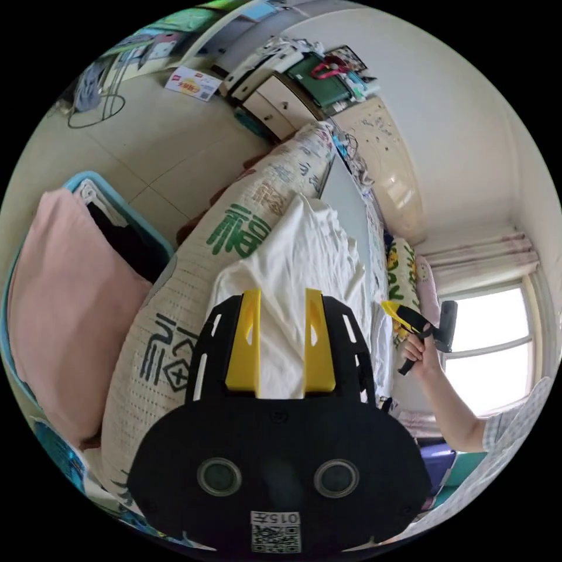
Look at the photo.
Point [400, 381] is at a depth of 1.435 m.
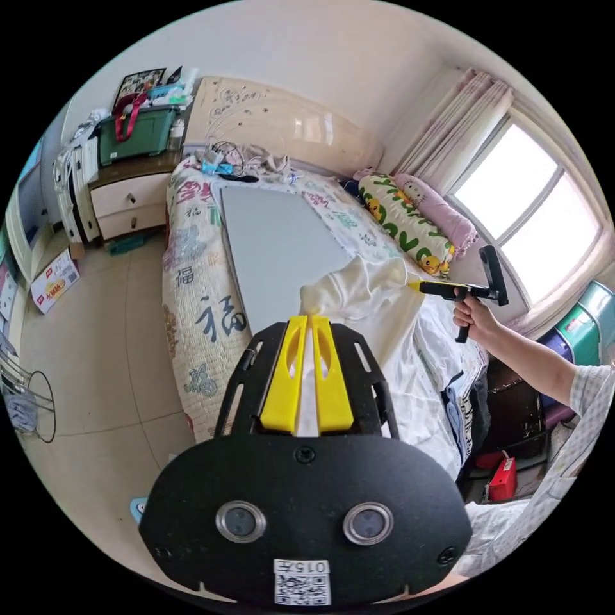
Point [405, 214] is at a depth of 1.213 m.
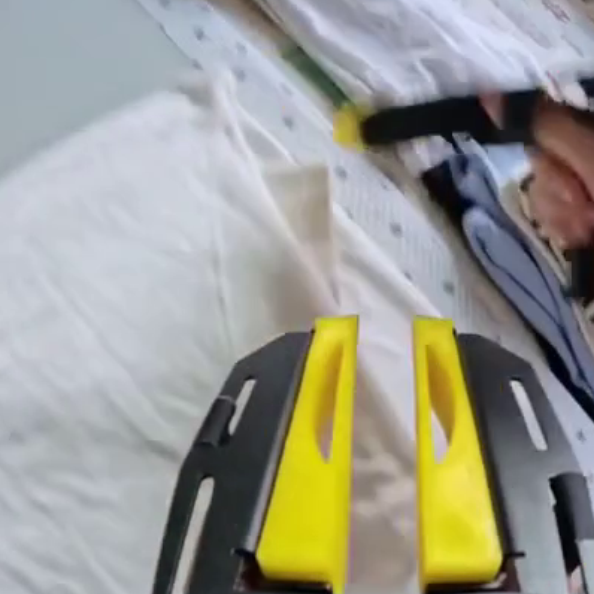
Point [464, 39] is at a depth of 0.447 m.
